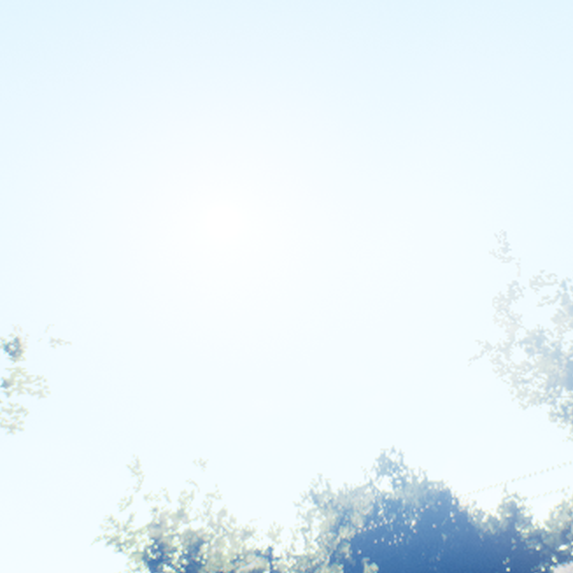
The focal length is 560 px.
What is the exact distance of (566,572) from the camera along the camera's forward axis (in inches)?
1283

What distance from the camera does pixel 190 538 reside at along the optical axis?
107 feet

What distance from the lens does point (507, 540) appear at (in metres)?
59.4

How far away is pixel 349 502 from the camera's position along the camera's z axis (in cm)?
5953
